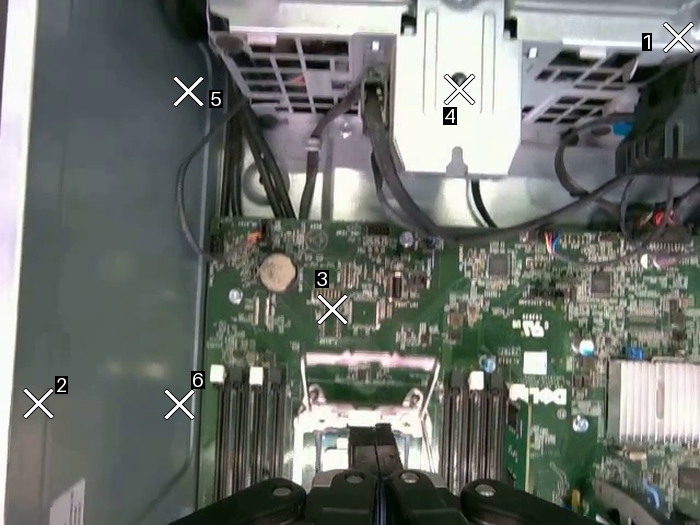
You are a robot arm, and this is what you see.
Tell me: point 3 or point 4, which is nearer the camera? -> point 4
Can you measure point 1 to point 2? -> 24.7 centimeters
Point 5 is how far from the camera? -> 21.1 centimeters
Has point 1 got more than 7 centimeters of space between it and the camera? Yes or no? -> yes
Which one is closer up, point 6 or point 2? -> point 2
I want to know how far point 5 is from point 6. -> 15.5 centimeters
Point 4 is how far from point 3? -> 13.1 centimeters
